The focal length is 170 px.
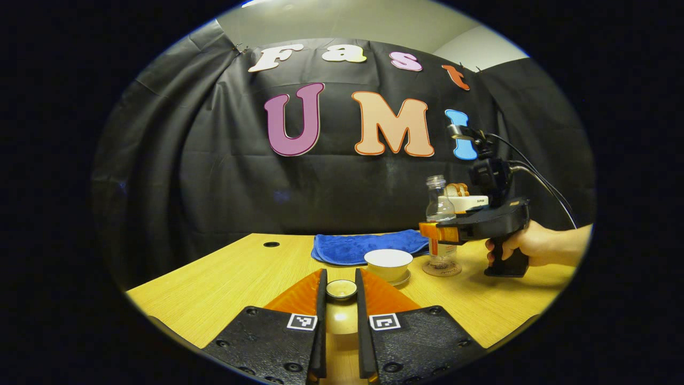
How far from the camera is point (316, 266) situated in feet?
1.13

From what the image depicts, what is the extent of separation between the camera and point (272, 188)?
594 mm

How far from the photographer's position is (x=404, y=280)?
0.25 meters

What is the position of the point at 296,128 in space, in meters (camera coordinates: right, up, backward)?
(-0.174, 0.268, -0.548)

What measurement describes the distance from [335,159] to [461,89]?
2.855ft

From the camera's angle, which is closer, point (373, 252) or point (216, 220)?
point (373, 252)

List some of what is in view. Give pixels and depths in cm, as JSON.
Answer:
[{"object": "open teacup", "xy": [388, 261], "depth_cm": 25.7}]

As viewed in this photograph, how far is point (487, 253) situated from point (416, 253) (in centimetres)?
20.8

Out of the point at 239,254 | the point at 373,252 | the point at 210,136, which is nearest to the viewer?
the point at 373,252

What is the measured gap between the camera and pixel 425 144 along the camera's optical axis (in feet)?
1.97

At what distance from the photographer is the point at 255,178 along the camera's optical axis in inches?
22.91

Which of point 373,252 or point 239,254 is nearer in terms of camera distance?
point 373,252

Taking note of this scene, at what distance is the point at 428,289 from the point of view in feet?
0.73

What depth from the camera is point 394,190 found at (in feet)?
2.02

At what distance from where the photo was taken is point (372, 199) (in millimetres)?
618

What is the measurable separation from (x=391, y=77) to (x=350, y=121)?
34.9 cm

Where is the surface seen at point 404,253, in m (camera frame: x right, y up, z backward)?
(0.105, -0.117, -0.282)

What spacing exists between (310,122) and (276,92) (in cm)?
28.0
